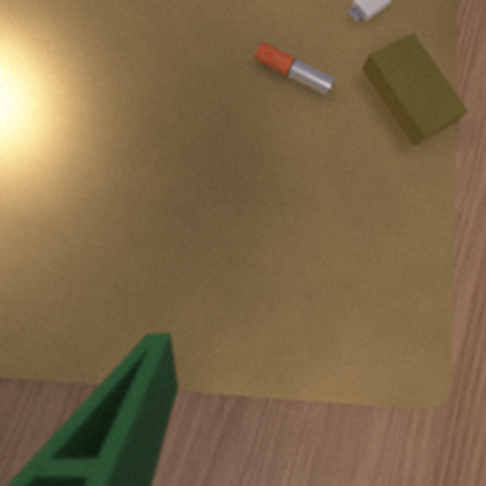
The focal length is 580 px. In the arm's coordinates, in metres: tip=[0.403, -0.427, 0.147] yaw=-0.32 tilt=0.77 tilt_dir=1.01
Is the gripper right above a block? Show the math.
Block: at (414, 89)
Going straight down, the gripper lands at: (253, 366)
Gap right in the image ~ 0.081 m
Gap up in the image ~ 0.145 m
Image right, in the arm's axes = (cos(yaw), sin(yaw)) = (cos(-0.32), sin(-0.32)) = (0.949, -0.315)
Image up, in the arm's axes = (-sin(yaw), cos(yaw)) = (0.315, 0.949)
Move = gap right * image right + gap up * image up = 0.081 * (0.949, -0.315) + 0.145 * (0.315, 0.949) = (0.123, 0.112) m
New position = tip + move = (0.403, -0.427) + (0.123, 0.112) = (0.526, -0.315) m
Length of the move = sqrt(0.123**2 + 0.112**2) = 0.166 m
Lined up (within 0.02 m)? 0.166 >= 0.02, so no
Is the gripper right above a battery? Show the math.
Battery: at (294, 68)
Going straight down, the gripper lands at: (253, 366)
Gap right in the image ~ 0.015 m
Gap up in the image ~ 0.154 m
Image right, in the arm's axes = (cos(yaw), sin(yaw)) = (cos(-0.32), sin(-0.32)) = (0.949, -0.315)
Image up, in the arm's axes = (-sin(yaw), cos(yaw)) = (0.315, 0.949)
Move = gap right * image right + gap up * image up = 0.015 * (0.949, -0.315) + 0.154 * (0.315, 0.949) = (0.063, 0.141) m
New position = tip + move = (0.403, -0.427) + (0.063, 0.141) = (0.466, -0.286) m
Length of the move = sqrt(0.063**2 + 0.141**2) = 0.154 m
Lined up (within 0.02 m)? 0.154 >= 0.02, so no
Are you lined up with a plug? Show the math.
Plug: at (368, 4)
Going straight down, the gripper lands at: (253, 366)
Gap right in the image ~ 0.059 m
Gap up in the image ~ 0.203 m
Image right, in the arm's axes = (cos(yaw), sin(yaw)) = (cos(-0.32), sin(-0.32)) = (0.949, -0.315)
Image up, in the arm's axes = (-sin(yaw), cos(yaw)) = (0.315, 0.949)
Move = gap right * image right + gap up * image up = 0.059 * (0.949, -0.315) + 0.203 * (0.315, 0.949) = (0.120, 0.174) m
New position = tip + move = (0.403, -0.427) + (0.120, 0.174) = (0.523, -0.253) m
Length of the move = sqrt(0.120**2 + 0.174**2) = 0.211 m
Lined up (within 0.02 m)? 0.211 >= 0.02, so no
